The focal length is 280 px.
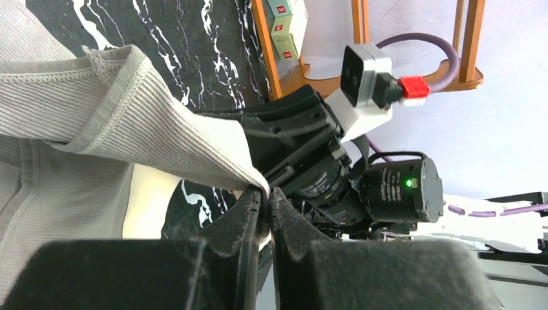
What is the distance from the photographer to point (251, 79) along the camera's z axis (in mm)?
429

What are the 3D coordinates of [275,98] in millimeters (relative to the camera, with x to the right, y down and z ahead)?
(11, -99, 469)

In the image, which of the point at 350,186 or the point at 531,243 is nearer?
the point at 350,186

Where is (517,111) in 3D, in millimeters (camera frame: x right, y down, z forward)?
(484, -90, 535)

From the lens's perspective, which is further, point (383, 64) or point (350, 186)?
point (350, 186)

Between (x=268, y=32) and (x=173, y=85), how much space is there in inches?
8.70

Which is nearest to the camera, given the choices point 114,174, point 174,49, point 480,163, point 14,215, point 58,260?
point 58,260

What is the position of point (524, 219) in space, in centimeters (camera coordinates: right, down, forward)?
(32.3, 7.9, 34.9)

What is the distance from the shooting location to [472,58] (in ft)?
1.151

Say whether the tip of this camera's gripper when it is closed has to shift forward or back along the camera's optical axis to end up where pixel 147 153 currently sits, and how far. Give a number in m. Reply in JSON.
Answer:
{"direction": "back", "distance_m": 0.024}

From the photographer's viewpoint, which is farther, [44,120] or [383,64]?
[383,64]

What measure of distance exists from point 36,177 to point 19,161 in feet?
0.043

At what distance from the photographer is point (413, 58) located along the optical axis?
0.535 metres

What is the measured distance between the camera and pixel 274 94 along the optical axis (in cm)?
46.7

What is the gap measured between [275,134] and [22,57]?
16.0 cm

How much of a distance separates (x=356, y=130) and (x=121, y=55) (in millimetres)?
174

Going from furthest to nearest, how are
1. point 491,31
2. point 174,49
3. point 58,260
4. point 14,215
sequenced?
1. point 491,31
2. point 174,49
3. point 14,215
4. point 58,260

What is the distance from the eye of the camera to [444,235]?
37.0cm

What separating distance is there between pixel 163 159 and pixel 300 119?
0.407 ft

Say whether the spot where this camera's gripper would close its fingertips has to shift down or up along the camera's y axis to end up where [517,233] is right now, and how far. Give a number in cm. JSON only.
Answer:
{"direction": "down", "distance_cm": 7.8}

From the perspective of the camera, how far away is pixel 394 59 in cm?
54.7

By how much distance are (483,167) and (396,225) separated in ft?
1.491

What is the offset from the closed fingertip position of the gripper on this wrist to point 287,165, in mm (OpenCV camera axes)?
(18, -11, 78)

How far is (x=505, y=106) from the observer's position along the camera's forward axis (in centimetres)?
53.8

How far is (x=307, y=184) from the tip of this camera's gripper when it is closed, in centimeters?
10.4

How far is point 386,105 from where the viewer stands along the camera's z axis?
21.9 centimetres

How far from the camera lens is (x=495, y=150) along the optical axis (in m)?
0.593
